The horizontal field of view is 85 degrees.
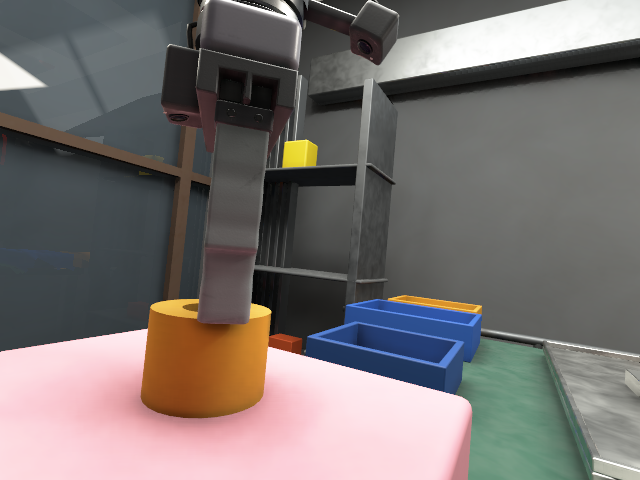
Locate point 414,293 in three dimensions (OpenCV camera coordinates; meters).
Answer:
(0.528, 0.299, 1.952)

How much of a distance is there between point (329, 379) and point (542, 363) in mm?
890

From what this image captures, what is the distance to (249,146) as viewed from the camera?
0.17m

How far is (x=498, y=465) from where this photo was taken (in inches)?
16.16

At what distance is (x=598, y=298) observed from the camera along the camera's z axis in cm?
155.8

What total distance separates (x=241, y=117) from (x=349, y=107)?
2.24 metres

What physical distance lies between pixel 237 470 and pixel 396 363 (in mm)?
448

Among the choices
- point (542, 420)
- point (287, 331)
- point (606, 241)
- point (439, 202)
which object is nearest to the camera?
point (542, 420)

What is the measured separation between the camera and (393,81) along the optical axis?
6.429ft

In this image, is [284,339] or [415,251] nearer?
[284,339]

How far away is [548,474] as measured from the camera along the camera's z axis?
0.40m

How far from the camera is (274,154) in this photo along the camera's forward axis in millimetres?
1858

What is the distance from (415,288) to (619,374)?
120.6 cm

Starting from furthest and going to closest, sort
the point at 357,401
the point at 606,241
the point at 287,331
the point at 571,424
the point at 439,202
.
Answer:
the point at 287,331
the point at 439,202
the point at 606,241
the point at 571,424
the point at 357,401

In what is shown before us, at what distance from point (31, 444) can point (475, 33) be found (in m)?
2.17

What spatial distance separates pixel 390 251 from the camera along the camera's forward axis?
6.688 feet

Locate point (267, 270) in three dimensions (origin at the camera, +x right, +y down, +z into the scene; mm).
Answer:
(-230, 133, 1528)

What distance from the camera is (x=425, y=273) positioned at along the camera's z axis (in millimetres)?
1932

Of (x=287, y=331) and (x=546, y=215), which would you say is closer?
(x=546, y=215)

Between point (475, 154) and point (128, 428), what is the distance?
200.0 centimetres

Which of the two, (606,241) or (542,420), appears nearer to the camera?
(542,420)

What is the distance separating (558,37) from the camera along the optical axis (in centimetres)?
158.3

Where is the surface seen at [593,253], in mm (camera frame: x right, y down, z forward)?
(1237, 61, 1579)
